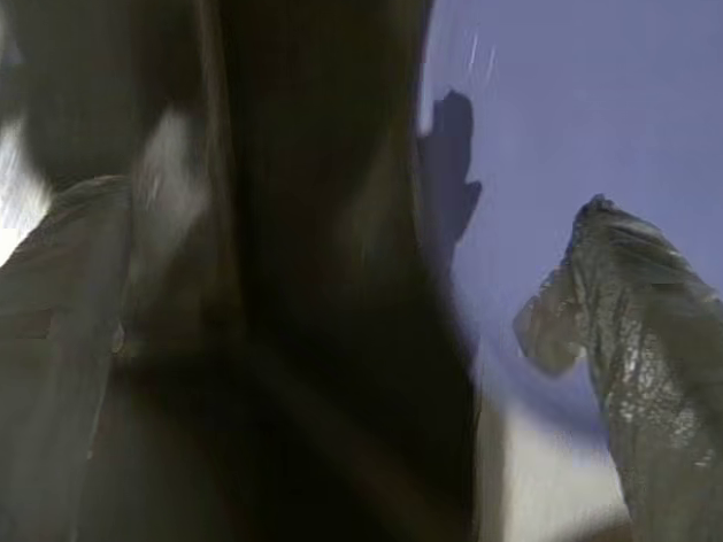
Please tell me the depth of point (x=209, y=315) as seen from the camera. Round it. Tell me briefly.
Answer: Estimated at 41 centimeters.
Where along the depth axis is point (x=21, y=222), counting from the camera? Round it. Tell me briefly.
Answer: About 36 centimeters.
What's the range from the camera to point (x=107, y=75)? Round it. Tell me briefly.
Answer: Close to 36 centimeters.
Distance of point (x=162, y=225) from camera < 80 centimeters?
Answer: yes
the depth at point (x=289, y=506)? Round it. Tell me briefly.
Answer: Looks like 30 centimeters.
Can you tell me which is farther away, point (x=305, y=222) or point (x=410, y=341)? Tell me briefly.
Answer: That's point (x=305, y=222).
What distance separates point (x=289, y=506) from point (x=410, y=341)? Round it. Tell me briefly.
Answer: approx 8 centimeters
